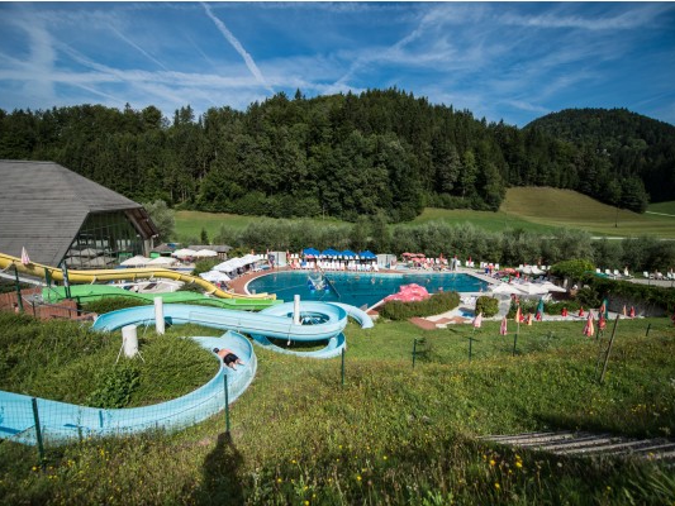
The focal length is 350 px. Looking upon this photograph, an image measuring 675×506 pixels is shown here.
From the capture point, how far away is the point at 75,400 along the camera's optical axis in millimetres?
7042

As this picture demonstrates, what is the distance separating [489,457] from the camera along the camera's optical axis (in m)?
3.81

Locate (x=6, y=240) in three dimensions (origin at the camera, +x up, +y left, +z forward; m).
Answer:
(0.67, 18.23, 19.01)

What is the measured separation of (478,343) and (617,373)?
20.4 feet

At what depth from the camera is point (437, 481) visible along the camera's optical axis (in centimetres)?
323

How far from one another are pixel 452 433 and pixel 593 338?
42.0ft

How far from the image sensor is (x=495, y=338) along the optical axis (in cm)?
1514

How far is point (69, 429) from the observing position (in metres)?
5.86

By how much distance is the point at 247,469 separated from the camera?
429cm

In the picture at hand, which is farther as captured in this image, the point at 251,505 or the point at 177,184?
the point at 177,184

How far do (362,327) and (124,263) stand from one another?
18127 mm

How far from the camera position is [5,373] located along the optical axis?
7633 mm

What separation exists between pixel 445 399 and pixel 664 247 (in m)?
41.1

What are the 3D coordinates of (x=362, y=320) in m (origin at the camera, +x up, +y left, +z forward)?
(-3.54, -1.32, 18.39)

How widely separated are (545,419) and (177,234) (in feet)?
136

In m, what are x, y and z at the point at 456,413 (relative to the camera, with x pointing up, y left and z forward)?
(-2.88, -2.14, 6.34)

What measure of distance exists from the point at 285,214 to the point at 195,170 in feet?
81.6

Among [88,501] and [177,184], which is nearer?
[88,501]

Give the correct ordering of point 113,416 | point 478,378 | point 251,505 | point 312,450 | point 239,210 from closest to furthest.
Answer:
point 251,505 < point 312,450 < point 113,416 < point 478,378 < point 239,210

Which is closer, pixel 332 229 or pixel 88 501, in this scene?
pixel 88 501

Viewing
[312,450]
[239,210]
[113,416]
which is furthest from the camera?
[239,210]

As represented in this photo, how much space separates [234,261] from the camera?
28939mm

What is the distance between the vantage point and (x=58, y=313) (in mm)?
12420
